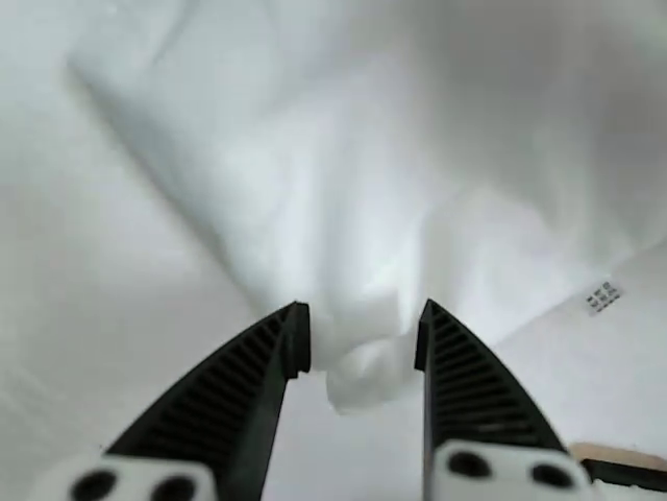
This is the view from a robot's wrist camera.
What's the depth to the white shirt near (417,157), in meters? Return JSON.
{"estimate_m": 0.154}
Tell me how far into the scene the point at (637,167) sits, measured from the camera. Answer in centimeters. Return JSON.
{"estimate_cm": 15.0}
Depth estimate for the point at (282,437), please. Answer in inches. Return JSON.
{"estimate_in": 7.8}
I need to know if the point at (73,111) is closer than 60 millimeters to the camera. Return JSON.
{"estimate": false}
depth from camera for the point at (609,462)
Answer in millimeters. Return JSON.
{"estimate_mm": 191}
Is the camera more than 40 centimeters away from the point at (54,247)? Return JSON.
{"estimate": false}
